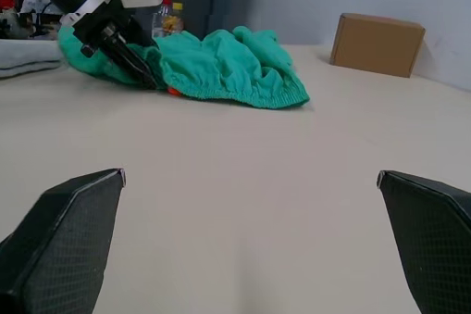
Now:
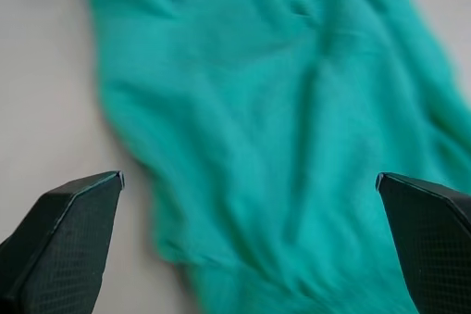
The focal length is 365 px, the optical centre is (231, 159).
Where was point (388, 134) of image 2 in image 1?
hidden
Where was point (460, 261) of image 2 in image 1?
on the gripper
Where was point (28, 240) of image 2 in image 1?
on the gripper
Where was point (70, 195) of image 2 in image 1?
on the gripper
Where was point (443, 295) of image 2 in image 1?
on the gripper
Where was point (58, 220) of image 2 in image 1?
on the gripper
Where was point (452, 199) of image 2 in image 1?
on the gripper
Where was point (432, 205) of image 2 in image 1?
on the gripper
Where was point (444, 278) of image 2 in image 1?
on the gripper
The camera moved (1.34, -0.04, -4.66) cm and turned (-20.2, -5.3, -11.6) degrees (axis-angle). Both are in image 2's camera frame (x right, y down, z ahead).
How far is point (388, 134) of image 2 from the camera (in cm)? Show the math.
Match in image 1: hidden, so can't triangulate
Depth by eye ≈ 24.2 cm
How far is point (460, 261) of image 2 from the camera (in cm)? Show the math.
Match in image 1: it moves with the camera, so can't triangulate
Depth by eye ≈ 6.6 cm
